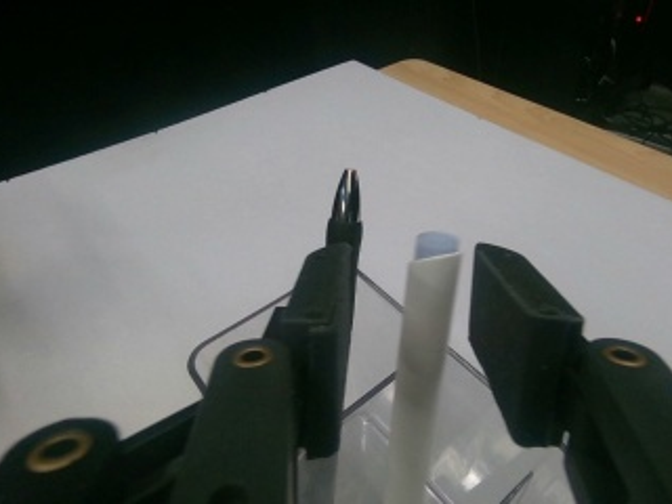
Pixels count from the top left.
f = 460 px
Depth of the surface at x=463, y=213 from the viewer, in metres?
0.333 m
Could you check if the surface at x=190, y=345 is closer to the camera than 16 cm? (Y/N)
N
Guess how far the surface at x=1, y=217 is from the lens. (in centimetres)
37.1 cm
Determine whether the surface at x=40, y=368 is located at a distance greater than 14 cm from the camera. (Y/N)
Y
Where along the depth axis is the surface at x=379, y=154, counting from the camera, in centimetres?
40.0 cm
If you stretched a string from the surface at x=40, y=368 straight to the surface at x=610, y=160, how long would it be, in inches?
18.0 in
